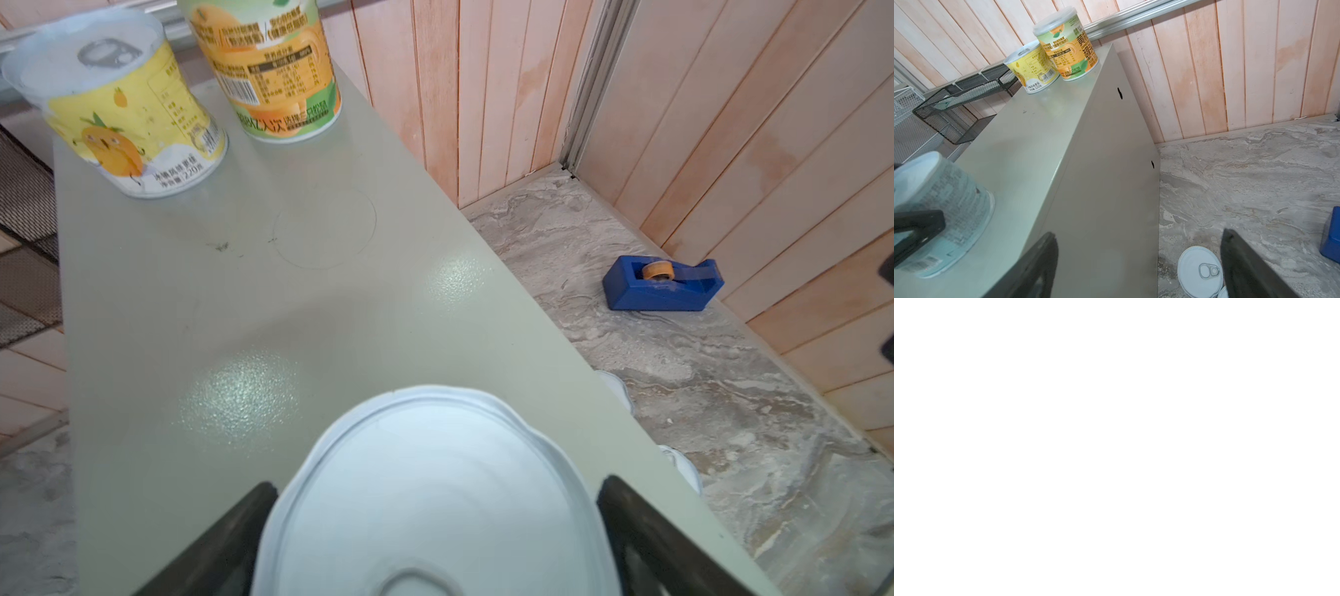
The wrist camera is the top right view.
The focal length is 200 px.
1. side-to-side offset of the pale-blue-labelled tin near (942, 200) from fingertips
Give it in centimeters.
left 14.9
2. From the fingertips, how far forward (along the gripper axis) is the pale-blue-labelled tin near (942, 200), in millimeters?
59
